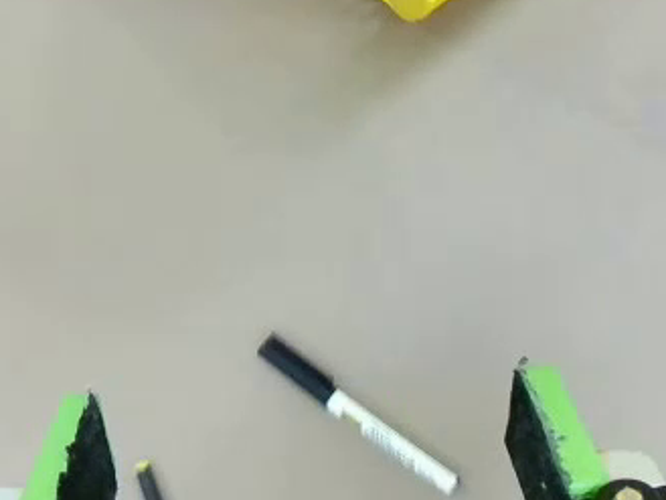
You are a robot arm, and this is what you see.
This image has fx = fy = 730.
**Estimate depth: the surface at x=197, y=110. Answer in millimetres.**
439 millimetres.

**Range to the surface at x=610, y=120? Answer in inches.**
15.8 inches.

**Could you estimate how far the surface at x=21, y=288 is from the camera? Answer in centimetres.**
45.1 centimetres.

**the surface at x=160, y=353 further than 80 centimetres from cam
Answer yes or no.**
No.

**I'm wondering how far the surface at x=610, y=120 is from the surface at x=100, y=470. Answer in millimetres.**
358 millimetres.

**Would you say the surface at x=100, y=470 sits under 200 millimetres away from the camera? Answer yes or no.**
Yes.

